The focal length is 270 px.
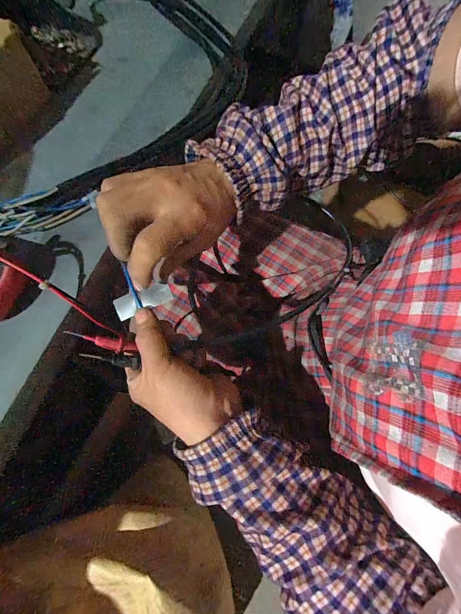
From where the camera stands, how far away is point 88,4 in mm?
551

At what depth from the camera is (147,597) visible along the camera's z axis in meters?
0.404

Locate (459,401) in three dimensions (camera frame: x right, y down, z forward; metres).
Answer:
(0.115, 0.048, 0.134)

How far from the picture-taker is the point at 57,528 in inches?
17.22

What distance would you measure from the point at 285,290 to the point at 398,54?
0.251 metres

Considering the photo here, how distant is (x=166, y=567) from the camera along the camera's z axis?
0.439 metres

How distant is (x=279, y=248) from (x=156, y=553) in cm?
55.3

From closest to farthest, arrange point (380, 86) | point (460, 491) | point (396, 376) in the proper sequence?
point (460, 491) → point (396, 376) → point (380, 86)

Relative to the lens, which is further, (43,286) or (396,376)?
(43,286)

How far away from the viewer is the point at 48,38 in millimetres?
485

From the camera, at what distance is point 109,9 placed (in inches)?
21.62

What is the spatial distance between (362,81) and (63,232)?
1.179 feet

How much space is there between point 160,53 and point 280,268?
440 mm

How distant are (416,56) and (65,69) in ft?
1.696

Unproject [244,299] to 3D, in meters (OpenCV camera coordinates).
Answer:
(0.020, -0.010, 0.390)

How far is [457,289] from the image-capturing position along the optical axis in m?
0.163

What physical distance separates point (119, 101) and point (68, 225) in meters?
0.256

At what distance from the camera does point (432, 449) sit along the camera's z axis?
0.143 metres

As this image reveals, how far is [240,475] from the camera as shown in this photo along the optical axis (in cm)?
18.8

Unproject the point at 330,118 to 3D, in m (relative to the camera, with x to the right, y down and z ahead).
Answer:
(0.089, -0.167, 0.247)

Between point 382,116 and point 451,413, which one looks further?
point 382,116

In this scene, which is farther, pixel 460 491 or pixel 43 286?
pixel 43 286

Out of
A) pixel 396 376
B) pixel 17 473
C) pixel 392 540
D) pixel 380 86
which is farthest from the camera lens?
pixel 17 473
